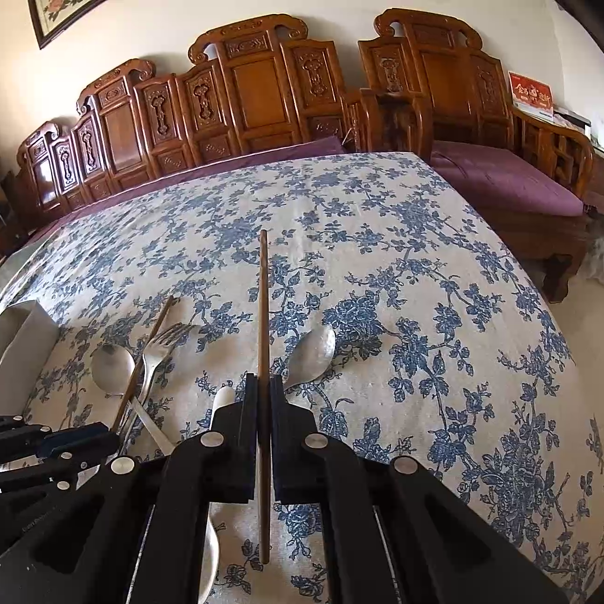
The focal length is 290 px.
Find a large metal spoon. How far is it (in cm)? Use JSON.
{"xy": [310, 359], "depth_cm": 19.3}
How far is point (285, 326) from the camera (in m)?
0.229
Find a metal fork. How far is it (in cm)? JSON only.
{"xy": [160, 347], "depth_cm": 23.5}
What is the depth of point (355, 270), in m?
0.256
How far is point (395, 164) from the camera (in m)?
0.433
